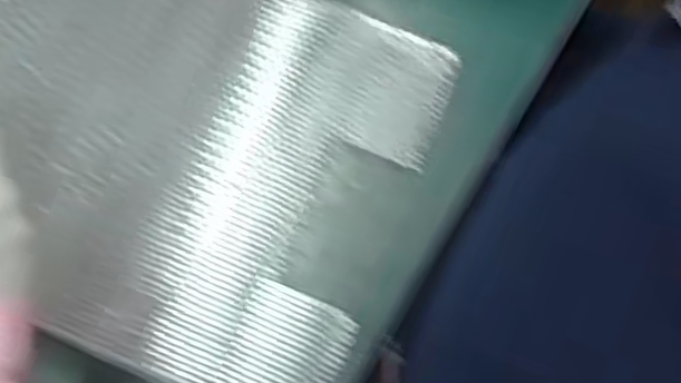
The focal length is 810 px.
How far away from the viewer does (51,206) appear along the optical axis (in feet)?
1.215

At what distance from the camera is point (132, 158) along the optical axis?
1.255 ft

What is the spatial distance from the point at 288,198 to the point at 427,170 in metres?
0.068

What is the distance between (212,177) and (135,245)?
0.049m

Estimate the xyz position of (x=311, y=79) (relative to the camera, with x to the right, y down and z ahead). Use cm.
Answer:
(-1.5, -5.5, 40.0)

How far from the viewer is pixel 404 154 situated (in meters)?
0.397

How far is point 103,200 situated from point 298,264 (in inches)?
3.82

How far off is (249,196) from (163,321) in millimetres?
71

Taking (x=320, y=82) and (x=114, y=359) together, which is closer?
(x=114, y=359)

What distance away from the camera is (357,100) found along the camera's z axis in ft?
1.313

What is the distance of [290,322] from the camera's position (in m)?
0.377

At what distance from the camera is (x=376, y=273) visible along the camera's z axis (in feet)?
1.261

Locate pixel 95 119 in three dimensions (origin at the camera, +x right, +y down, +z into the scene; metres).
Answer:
(-0.120, -0.035, 0.385)

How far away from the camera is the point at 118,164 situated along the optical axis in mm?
381

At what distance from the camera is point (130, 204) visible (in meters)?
0.378

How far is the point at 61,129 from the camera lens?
38.1cm

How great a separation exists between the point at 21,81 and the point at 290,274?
159 mm

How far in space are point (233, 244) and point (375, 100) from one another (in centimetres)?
9.8

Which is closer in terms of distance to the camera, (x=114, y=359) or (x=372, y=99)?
(x=114, y=359)

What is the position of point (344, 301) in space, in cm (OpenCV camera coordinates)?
(0.1, 5.1, 38.1)
